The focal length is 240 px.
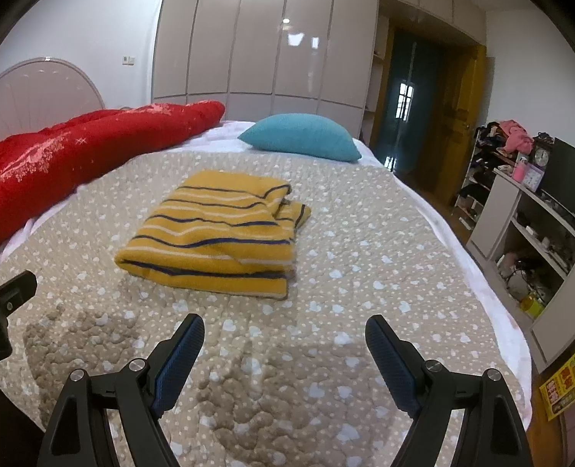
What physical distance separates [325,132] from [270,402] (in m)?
0.81

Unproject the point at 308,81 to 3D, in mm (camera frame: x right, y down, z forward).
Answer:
(194, -1407, 1840)

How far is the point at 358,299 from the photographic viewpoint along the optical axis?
264 mm

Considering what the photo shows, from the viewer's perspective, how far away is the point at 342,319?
23.6 centimetres

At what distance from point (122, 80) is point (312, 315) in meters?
2.34

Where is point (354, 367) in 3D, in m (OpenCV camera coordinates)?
(0.064, 0.124, 0.189)

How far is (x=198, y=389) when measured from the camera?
155 mm

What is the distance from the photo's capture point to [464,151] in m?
1.89

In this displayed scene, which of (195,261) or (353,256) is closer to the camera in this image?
(195,261)

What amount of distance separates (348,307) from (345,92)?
2206mm

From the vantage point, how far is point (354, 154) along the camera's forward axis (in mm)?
780

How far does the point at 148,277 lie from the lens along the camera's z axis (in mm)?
244

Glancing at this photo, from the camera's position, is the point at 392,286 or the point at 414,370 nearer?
the point at 414,370

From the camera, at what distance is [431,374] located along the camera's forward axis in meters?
0.06

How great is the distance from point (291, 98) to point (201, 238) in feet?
6.93

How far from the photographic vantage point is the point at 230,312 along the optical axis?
22.8cm

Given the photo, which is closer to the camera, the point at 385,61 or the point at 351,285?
the point at 351,285

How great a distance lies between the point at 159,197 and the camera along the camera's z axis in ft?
1.47

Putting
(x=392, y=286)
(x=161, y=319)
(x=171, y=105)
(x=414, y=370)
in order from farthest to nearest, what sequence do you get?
(x=171, y=105)
(x=392, y=286)
(x=161, y=319)
(x=414, y=370)

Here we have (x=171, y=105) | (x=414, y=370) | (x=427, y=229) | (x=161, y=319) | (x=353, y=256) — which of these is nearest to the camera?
(x=414, y=370)

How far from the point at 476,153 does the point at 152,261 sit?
2.53 meters

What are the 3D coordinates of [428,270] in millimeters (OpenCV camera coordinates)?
(222, 55, 321)

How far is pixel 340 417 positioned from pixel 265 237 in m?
0.19
